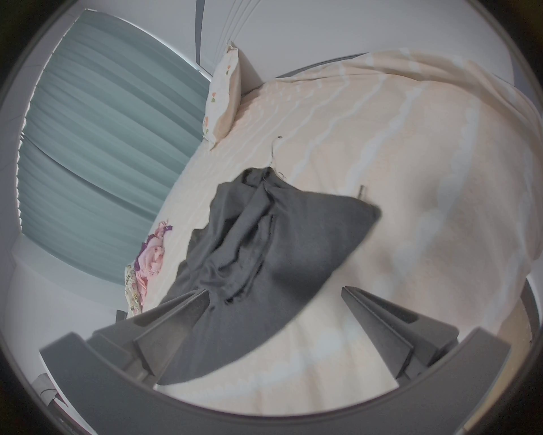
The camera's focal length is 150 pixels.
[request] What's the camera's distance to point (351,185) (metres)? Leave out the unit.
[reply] 0.122
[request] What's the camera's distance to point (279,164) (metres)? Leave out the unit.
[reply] 0.213
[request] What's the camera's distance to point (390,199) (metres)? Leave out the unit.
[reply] 0.094
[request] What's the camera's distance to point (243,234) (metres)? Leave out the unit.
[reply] 0.164
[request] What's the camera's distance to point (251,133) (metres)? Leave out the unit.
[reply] 0.357
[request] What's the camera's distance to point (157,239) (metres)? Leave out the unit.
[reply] 0.540
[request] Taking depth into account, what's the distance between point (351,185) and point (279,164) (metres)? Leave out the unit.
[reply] 0.121
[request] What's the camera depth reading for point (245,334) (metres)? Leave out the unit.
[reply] 0.117
